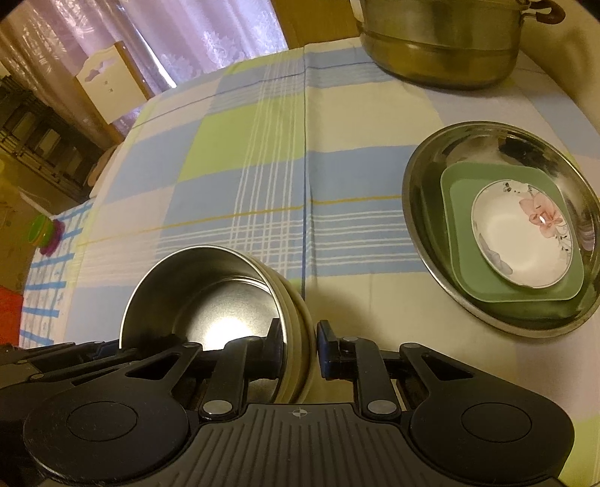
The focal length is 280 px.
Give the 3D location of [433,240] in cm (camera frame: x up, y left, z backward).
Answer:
(1.5, -10.5, -19.9)

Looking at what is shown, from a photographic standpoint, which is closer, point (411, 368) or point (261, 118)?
point (411, 368)

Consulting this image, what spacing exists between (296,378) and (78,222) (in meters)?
1.267

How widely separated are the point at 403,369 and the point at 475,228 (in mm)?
165

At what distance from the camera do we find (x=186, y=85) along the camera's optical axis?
0.516 metres

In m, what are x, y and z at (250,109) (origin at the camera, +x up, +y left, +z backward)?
(0.232, 0.071, -0.384)

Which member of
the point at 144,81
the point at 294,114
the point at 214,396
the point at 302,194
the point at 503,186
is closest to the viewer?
the point at 214,396

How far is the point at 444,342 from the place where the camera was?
0.184 metres

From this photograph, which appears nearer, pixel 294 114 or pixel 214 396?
pixel 214 396

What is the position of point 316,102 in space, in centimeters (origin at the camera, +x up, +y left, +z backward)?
(22.1, -2.7, -34.8)

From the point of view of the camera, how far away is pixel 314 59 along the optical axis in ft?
1.354

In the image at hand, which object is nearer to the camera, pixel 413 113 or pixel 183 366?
pixel 183 366

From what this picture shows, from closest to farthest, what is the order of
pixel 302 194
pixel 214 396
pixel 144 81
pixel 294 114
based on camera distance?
1. pixel 214 396
2. pixel 302 194
3. pixel 294 114
4. pixel 144 81

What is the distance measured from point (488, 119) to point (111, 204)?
22.19 inches

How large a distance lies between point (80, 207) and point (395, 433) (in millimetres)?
1400

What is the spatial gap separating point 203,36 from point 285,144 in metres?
1.315

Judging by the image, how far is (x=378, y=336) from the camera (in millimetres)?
202

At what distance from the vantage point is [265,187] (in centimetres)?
30.1

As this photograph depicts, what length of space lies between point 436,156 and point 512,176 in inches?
3.41

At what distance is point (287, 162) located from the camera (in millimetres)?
309

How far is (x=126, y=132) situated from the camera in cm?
140.8

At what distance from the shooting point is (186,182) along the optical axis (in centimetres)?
34.6

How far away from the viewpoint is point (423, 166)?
0.220m
